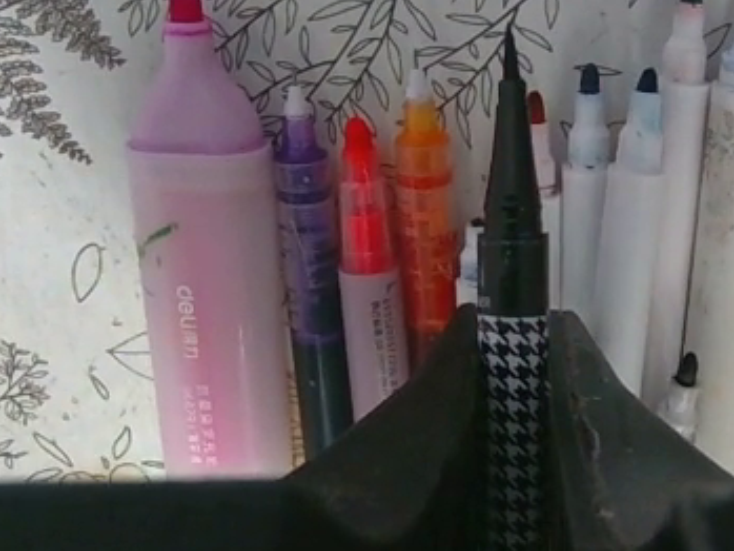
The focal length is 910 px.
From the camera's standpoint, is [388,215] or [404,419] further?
[388,215]

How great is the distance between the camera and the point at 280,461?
17.6cm

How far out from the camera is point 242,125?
15.0 cm

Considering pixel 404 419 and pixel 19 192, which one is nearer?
pixel 404 419

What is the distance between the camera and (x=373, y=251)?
0.154 meters

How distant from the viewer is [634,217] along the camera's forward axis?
139 millimetres

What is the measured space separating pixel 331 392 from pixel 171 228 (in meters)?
0.041

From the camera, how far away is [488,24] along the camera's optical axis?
144 millimetres

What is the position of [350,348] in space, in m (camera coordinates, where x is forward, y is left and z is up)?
(0.164, 0.002, -0.013)

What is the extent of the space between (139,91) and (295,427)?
0.067 m

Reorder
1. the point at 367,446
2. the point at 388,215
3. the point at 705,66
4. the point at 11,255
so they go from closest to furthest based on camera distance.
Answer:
the point at 367,446 → the point at 705,66 → the point at 388,215 → the point at 11,255

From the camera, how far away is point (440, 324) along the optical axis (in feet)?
0.521

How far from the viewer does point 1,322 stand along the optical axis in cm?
18.6

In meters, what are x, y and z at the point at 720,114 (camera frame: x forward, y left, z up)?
(0.132, -0.054, 0.025)

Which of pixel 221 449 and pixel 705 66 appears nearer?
pixel 705 66

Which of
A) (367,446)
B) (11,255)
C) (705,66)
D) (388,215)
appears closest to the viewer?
(367,446)

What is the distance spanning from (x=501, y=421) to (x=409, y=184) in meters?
0.050

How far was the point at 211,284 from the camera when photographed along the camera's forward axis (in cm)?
15.7

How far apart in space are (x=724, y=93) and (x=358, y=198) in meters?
0.061

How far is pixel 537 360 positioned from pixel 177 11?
7.9cm

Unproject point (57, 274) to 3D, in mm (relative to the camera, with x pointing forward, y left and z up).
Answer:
(179, 56, 1)

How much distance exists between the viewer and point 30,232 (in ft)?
0.579
